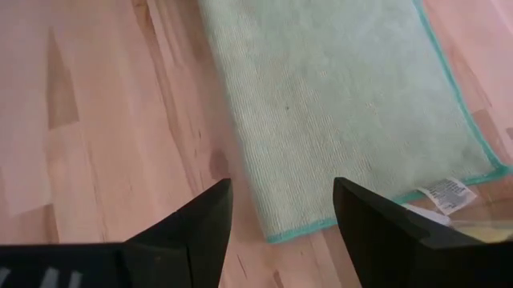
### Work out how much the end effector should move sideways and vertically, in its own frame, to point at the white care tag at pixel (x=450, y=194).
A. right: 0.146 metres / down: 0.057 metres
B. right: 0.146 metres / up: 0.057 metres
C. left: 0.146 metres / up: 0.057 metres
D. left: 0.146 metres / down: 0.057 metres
A

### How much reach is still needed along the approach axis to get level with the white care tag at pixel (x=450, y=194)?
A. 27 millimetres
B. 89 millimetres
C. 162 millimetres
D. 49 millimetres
B

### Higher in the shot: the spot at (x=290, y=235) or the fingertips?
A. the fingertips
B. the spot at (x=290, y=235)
A

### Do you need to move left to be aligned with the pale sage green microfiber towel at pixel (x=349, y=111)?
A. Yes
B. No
B

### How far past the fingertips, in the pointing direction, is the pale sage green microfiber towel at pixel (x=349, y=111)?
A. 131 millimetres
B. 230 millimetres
A

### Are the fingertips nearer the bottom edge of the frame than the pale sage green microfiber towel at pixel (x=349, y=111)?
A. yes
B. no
A

